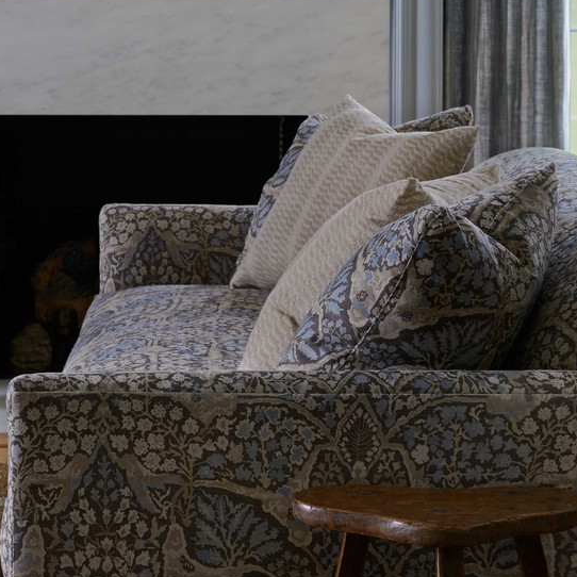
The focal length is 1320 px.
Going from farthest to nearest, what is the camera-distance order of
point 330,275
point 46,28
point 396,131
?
point 46,28
point 396,131
point 330,275

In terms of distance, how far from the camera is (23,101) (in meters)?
4.10

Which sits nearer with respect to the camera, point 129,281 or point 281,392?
point 281,392

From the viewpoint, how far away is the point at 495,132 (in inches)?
172

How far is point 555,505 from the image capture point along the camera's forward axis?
1480 mm

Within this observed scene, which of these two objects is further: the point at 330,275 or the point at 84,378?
the point at 330,275

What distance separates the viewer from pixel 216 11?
4091mm

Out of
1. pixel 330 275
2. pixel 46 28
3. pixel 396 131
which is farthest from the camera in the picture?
pixel 46 28

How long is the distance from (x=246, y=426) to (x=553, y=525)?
0.38 metres

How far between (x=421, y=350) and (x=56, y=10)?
274 cm

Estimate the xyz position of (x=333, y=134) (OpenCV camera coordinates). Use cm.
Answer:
(10, -34, 294)

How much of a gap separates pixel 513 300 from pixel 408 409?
20 cm

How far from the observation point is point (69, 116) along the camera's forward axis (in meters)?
4.11

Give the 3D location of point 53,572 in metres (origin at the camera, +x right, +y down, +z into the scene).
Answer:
(-0.29, 0.34, 1.62)

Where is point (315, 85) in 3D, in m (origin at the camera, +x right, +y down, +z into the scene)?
(0.09, -0.64, 4.13)

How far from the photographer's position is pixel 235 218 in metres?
3.31

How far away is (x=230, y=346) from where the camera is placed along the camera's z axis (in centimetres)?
244

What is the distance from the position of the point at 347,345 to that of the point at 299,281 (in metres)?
0.37

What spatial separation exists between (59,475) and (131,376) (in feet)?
0.48

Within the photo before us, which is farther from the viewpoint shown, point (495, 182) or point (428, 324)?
point (495, 182)

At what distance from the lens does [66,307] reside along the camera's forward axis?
420 cm

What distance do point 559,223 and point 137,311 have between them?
105 centimetres

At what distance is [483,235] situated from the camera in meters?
1.64
